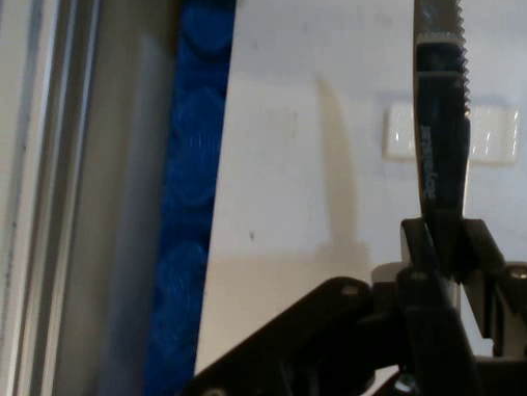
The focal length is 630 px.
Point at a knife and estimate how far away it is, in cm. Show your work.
Pixel: (439, 52)
Opposite edges: (414, 86), (466, 84)
Apparent size = sqrt((466 - 414)**2 + (86 - 84)**2) = 52 px
Actual size ~ 1.4 cm
Depth = focal length * actual size / apparent size = 630 * 1.4 / 52 = 17.0 cm
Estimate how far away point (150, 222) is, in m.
0.697
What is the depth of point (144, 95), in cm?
66.5
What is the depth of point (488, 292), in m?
0.143
